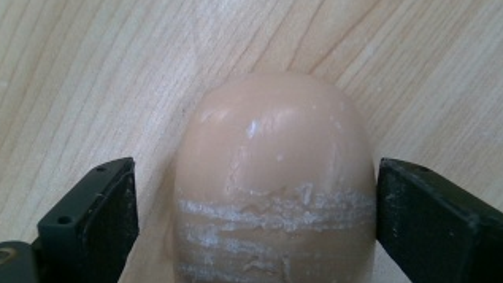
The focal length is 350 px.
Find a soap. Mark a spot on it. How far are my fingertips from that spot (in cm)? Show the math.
Where the fingertips would meet: pixel (251, 181), depth ≈ 11.2 cm
Soap: pixel (273, 244), depth ≈ 7.9 cm
Ahead = object depth − fingertip depth = 7.9 − 11.2 = -3.3 cm
Right of the fingertips ≈ 0.2 cm
Down from the fingertips ≈ 1.4 cm
Distance = √(ahead² + right² + down²) = √((-3.3)² + 0.2² + 1.4²) = 3.6 cm
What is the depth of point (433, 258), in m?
0.071
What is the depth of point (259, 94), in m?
0.083
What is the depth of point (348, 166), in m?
0.081
